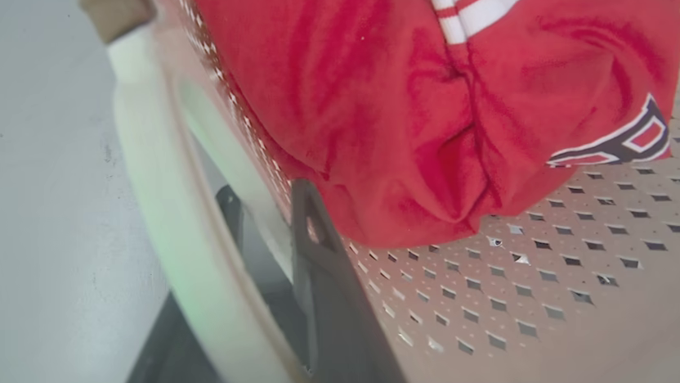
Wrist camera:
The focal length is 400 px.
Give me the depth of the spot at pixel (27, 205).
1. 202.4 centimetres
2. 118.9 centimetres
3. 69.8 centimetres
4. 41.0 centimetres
4
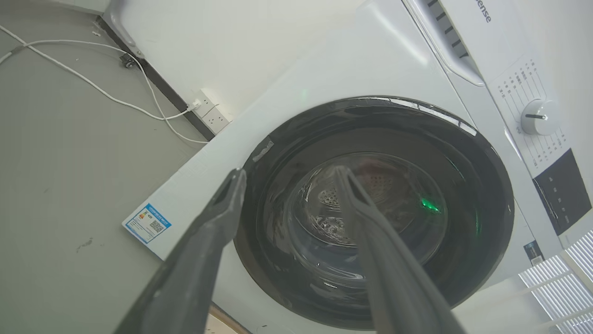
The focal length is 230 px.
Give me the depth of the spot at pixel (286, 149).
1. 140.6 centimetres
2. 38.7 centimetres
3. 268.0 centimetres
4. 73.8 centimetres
2
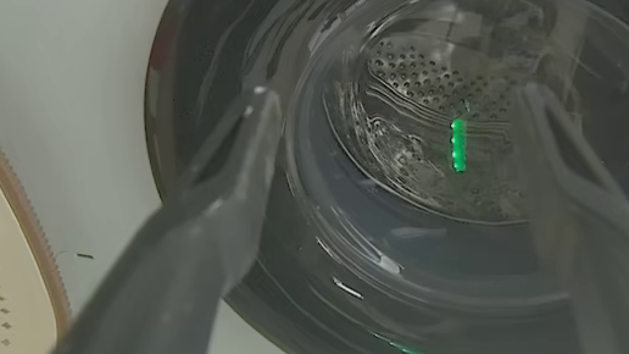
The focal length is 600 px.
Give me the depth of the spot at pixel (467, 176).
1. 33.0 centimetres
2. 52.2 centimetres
2
